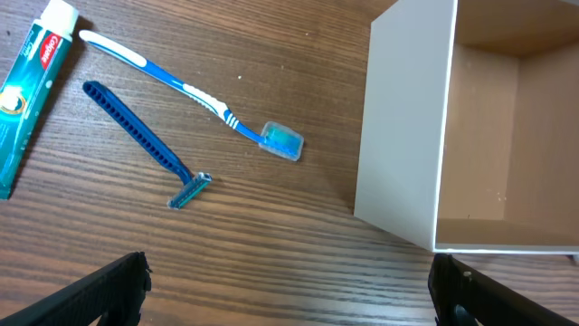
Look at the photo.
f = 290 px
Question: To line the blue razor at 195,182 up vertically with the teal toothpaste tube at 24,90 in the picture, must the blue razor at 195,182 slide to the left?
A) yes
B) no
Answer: A)

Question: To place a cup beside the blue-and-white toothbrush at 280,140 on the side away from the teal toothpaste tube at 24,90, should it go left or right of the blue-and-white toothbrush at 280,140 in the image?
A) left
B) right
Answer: B)

